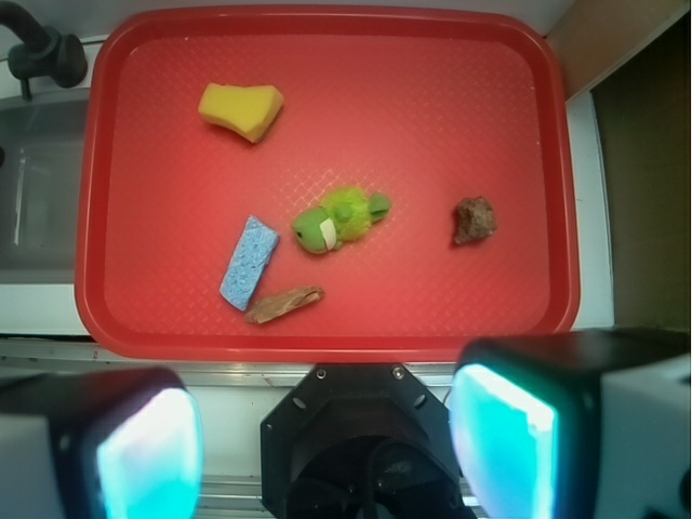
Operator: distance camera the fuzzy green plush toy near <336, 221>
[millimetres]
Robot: approximately 257 millimetres
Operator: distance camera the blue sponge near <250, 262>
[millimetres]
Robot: approximately 267 millimetres
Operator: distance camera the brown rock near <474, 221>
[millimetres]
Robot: approximately 271 millimetres
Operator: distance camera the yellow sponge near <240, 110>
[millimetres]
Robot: approximately 267 millimetres
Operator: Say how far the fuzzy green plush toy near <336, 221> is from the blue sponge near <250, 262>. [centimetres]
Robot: approximately 7.1 centimetres
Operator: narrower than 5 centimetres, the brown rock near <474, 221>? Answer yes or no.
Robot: yes
